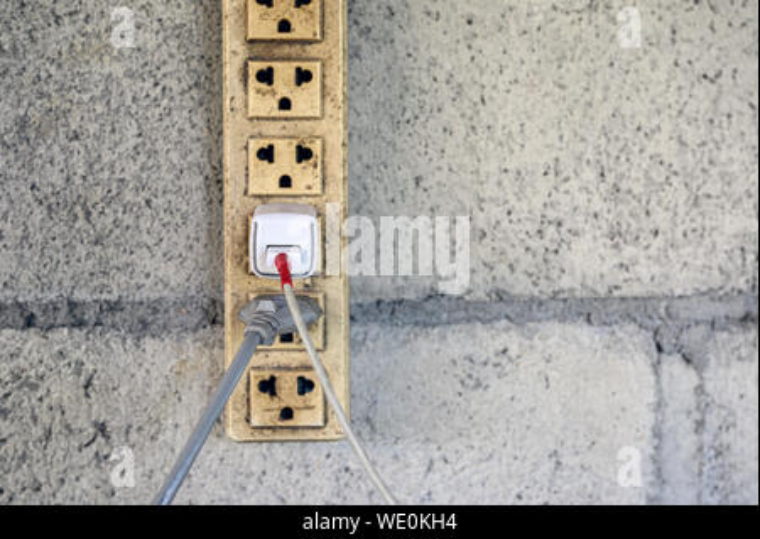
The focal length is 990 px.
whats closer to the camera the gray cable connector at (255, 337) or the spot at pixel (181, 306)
The nearer one is the gray cable connector at (255, 337).
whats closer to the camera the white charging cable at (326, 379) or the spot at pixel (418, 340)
The nearer one is the white charging cable at (326, 379).
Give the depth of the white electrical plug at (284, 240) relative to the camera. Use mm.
About 430 mm from the camera.
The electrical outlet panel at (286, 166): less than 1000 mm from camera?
Yes
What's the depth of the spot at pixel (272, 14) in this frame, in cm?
Somewhere near 44.2 cm.
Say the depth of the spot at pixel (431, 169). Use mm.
Maybe 479 mm.
